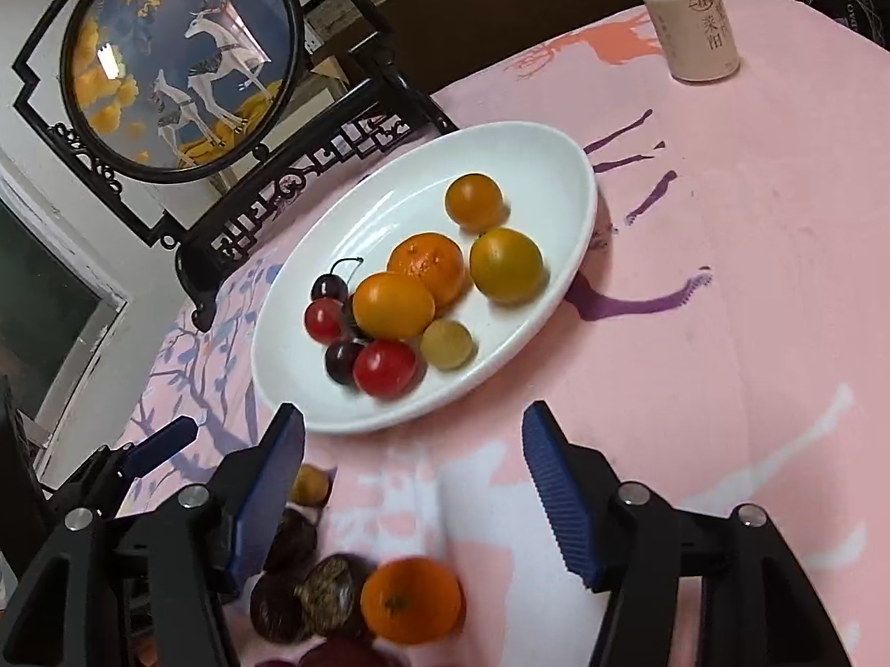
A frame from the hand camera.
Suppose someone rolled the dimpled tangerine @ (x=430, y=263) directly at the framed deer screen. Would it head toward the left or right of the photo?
Left
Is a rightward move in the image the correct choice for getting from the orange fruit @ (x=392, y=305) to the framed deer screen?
No
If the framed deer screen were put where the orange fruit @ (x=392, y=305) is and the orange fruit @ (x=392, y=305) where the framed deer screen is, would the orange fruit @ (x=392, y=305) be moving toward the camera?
No
